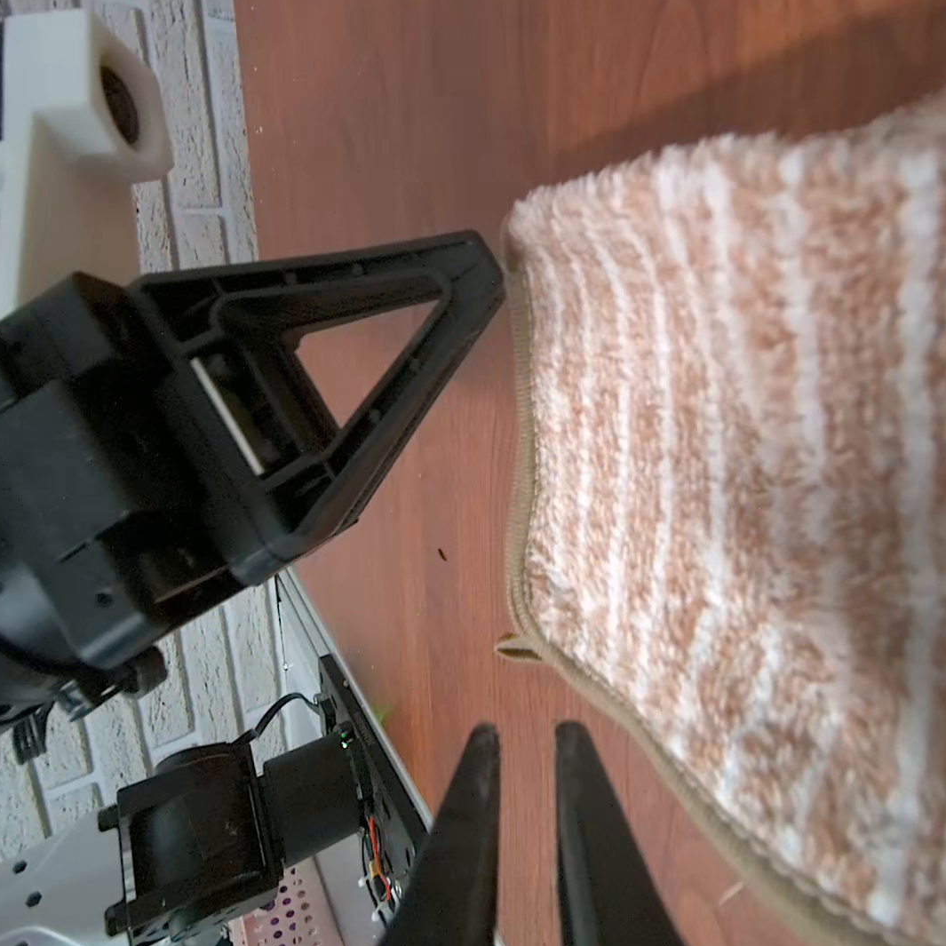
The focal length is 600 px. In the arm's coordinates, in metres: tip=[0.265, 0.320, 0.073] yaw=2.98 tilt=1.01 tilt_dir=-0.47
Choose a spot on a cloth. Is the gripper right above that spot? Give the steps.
Cloth: at (790, 517)
Going straight down, the gripper lands at: (747, 666)
Error right in the image ~ 0.007 m
Error up in the image ~ 0.032 m
Image right, in the arm's axes = (cos(yaw), sin(yaw)) = (cos(2.98), sin(2.98)) = (-0.987, 0.161)
Image up, in the arm's axes = (-sin(yaw), cos(yaw)) = (-0.161, -0.987)
Move = error right * image right + error up * image up = 0.007 * (-0.987, 0.161) + 0.032 * (-0.161, -0.987) = (-0.012, -0.030) m
New position = tip + move = (0.265, 0.320) + (-0.012, -0.030) = (0.253, 0.290) m
Length of the move = sqrt((-0.012)**2 + (-0.030)**2) = 0.032 m
Lined up (within 0.02 m)? 0.032 >= 0.02, so no
